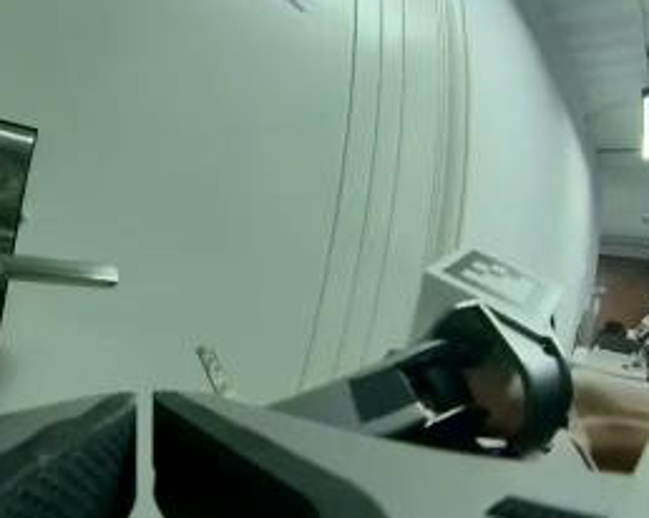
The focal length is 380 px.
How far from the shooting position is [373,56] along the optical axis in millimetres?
631

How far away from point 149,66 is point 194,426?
373 mm

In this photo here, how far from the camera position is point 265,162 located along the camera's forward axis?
18.57 inches

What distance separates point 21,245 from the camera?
262 millimetres

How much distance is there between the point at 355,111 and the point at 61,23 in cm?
44.9

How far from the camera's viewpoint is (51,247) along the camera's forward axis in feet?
0.938

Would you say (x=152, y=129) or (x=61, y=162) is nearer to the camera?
(x=61, y=162)

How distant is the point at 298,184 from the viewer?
1.711 ft

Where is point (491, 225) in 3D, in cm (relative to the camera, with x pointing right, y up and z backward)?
(43.8, 7.9, -106.3)

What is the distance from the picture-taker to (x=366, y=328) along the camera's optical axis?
0.691 meters

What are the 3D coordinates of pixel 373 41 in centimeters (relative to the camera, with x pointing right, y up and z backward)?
(10.7, 36.0, -62.9)

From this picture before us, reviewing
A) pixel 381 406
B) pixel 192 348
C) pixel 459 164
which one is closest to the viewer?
pixel 381 406

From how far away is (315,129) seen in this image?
21.07 inches

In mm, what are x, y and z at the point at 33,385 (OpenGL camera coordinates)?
(-268, -139, -292)

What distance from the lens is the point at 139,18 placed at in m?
0.315

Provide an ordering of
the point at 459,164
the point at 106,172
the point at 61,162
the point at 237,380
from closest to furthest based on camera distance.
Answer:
the point at 61,162 → the point at 106,172 → the point at 237,380 → the point at 459,164

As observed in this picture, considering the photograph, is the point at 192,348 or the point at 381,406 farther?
the point at 192,348

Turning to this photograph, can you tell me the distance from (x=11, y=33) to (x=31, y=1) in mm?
41

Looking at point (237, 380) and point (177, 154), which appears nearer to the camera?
point (177, 154)

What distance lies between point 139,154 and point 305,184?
0.247 m

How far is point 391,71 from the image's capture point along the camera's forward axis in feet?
2.203

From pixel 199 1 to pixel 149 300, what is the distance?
0.353 meters

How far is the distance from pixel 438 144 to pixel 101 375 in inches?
29.66
